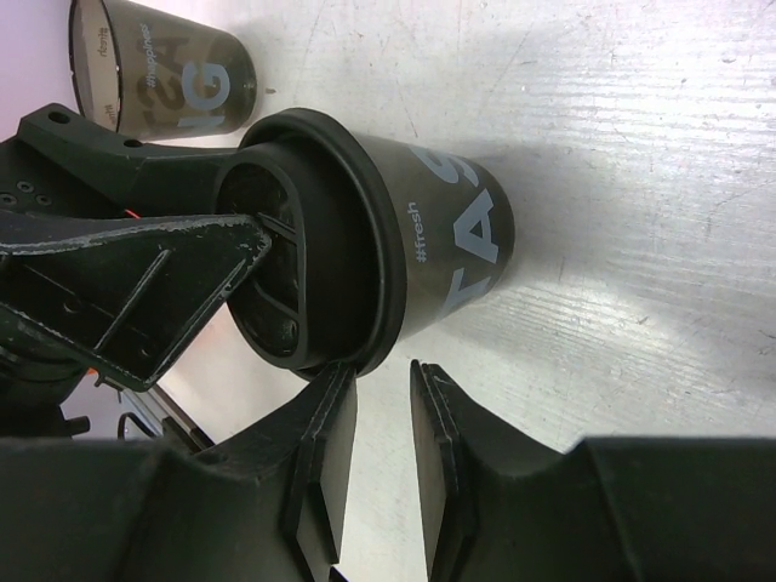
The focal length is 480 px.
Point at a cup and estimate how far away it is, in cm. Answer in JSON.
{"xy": [158, 75], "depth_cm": 25.9}
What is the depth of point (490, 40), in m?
0.195
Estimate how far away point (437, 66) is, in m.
0.216
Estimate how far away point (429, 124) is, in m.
0.224
